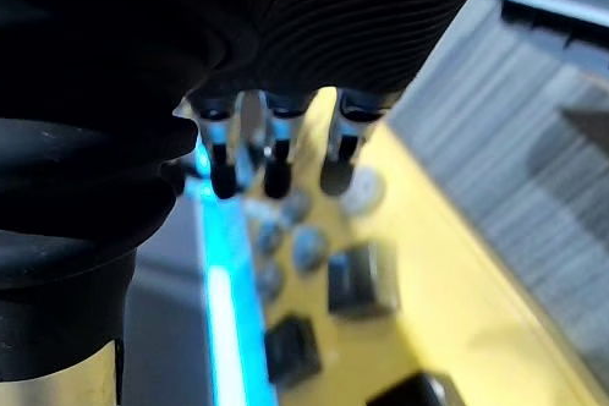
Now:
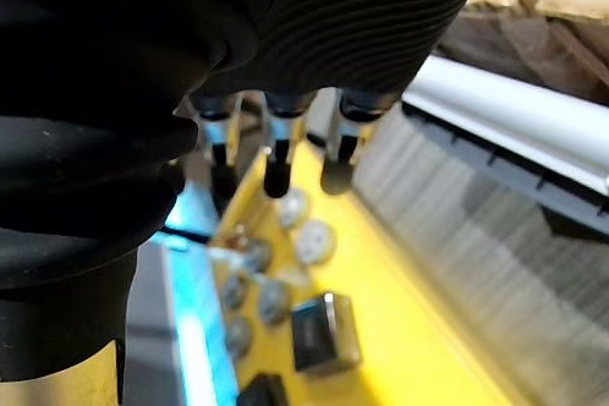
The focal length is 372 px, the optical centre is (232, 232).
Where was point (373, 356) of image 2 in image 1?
[412, 304]
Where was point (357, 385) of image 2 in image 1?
[393, 330]
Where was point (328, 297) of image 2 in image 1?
[371, 247]
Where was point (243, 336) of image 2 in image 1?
[275, 280]
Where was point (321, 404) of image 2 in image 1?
[352, 344]
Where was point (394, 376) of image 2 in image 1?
[433, 324]
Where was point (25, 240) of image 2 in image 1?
on the gripper
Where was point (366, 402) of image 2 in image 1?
[399, 348]
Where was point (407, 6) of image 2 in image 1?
on the gripper
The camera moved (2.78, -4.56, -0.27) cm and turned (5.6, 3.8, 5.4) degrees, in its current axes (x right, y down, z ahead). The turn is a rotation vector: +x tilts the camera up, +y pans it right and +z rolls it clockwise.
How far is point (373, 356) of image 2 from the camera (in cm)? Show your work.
In image 1: (412, 304)
Lens distortion: small
Without the rotation = (412, 304) rotated by (-5.6, -3.8, -5.4) degrees = (393, 324)
Disparity in y = 324 - 356 = -32 px
Pixels from centre = 324 - 232 = 92 px
Depth = (focal length * move down - pixels from centre * move ahead) / disparity = (372 * (-4.56) - 92 * (-0.27)) / (-32) = (-1696.32 - (-24.84)) / (-32) = -1671.48 / (-32) = 52.2 cm
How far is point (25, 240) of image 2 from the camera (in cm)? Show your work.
In image 1: it moves with the camera, so can't triangulate
Depth ~ 5.8 cm
